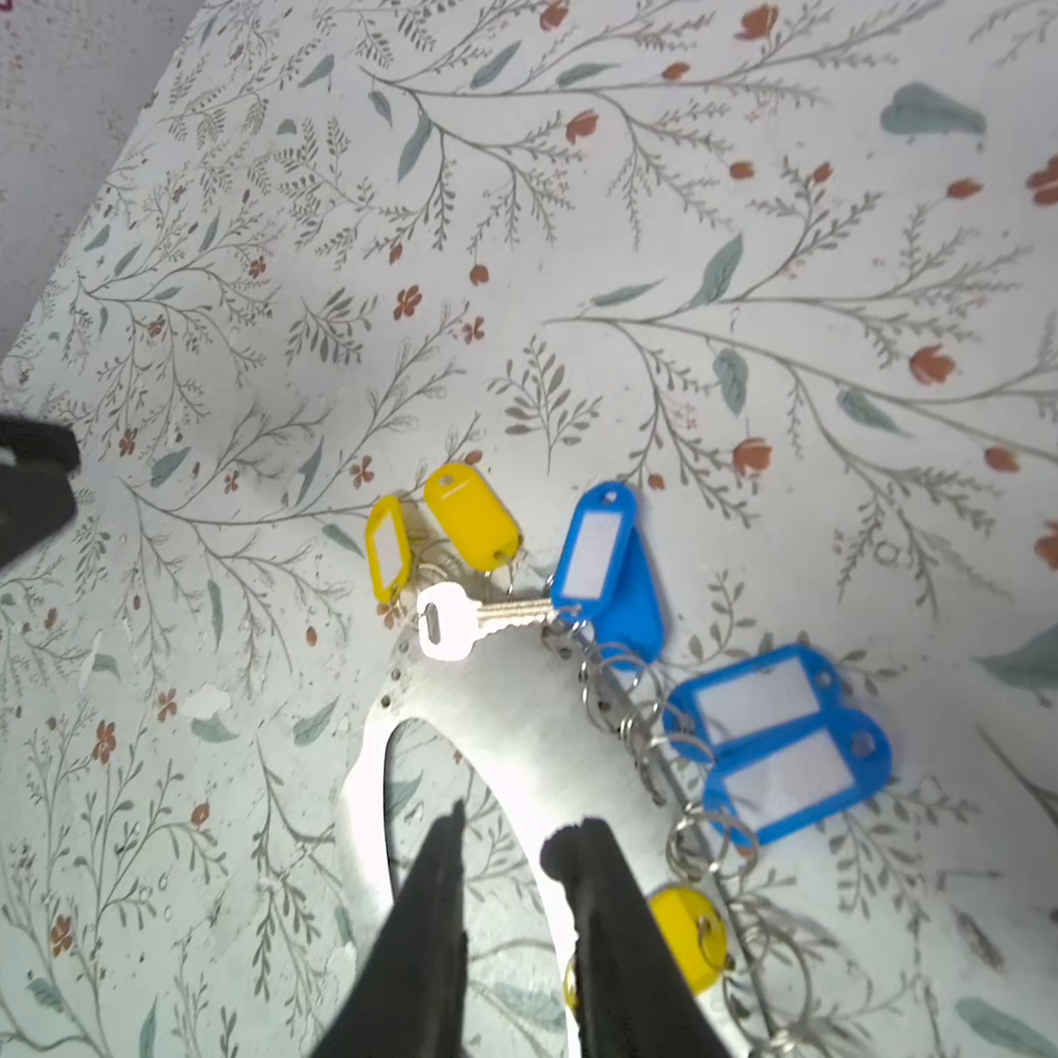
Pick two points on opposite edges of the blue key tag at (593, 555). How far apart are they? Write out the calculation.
Actual size ≈ 4.6 cm
Endpoints: (574, 620), (616, 482)
Size in the image = √((616 − 574)² + (620 − 482)²) = 144 px
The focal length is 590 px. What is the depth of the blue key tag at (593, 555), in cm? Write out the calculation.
Distance from the camera = focal length × actual size ÷ size in the image = 590 × 4.6 ÷ 144 = 18.8 cm
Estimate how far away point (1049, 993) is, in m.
0.126
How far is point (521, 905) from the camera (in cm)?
18.0
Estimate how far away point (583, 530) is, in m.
0.197
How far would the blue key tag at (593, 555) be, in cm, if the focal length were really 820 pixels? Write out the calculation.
Distance from the camera = focal length × actual size ÷ size in the image = 820 × 4.6 ÷ 144 = 26.2 cm
